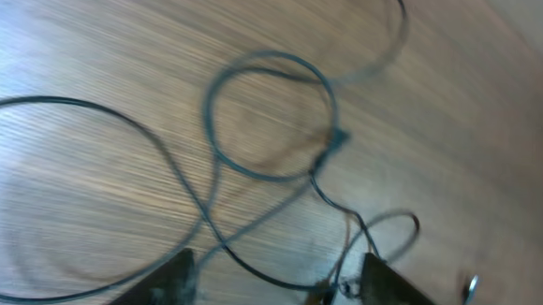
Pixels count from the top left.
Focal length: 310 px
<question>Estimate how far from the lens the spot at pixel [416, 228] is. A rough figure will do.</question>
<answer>34 cm.</answer>
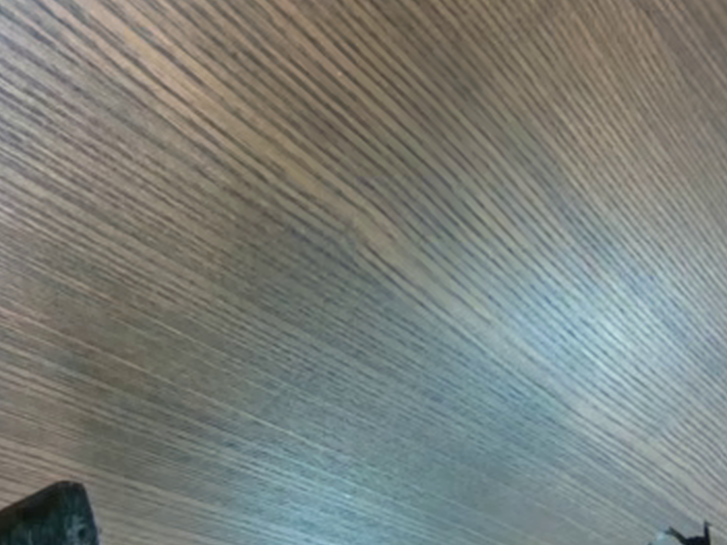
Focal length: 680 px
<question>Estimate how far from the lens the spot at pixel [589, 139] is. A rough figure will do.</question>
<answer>18 cm.</answer>
